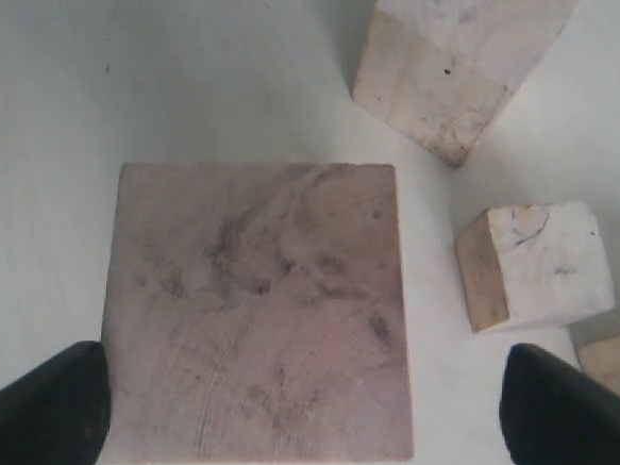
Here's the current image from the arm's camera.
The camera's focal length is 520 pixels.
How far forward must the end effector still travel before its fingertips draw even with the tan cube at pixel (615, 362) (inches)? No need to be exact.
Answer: 3
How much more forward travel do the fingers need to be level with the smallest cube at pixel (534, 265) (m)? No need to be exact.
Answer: 0.07
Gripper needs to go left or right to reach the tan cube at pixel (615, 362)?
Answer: right
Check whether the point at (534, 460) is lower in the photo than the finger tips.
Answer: yes
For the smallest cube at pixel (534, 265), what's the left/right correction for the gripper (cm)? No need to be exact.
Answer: 8 to the right
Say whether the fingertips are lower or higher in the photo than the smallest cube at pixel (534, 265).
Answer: lower
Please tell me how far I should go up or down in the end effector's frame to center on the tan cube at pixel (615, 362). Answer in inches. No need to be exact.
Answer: 2 down
